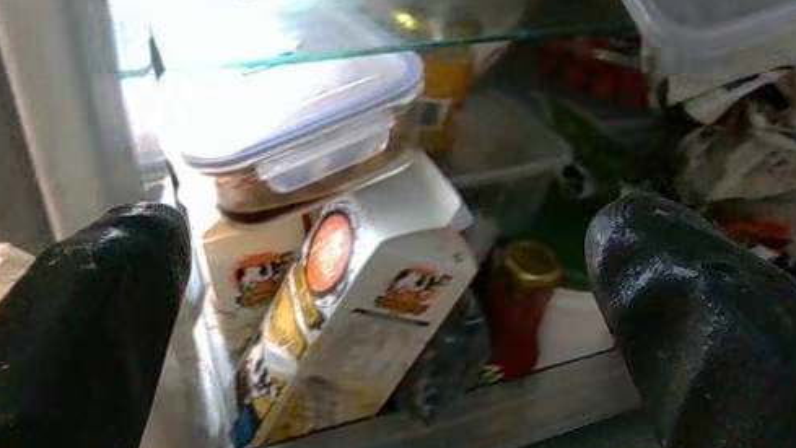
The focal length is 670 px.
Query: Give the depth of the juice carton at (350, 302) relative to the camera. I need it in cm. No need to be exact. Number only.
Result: 35
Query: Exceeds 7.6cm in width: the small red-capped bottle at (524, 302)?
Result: no
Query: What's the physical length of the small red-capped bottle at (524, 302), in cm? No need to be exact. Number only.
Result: 9
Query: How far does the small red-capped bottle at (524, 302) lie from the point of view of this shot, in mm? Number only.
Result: 417
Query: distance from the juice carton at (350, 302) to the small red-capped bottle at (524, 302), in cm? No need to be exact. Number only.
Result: 13
